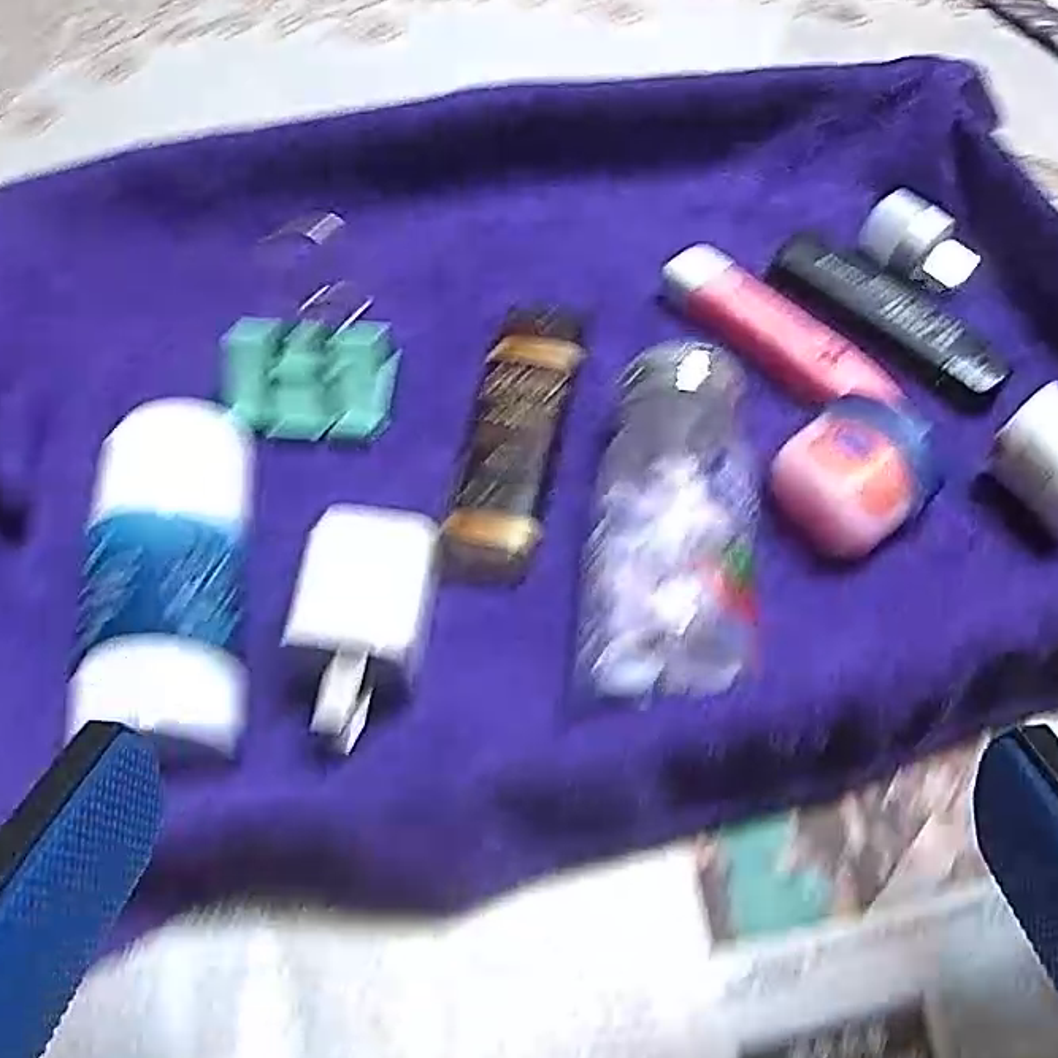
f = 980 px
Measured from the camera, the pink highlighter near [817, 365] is 255 millimetres away.
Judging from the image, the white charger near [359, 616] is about 51 millimetres long.
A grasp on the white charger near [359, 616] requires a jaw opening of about 28 millimetres.
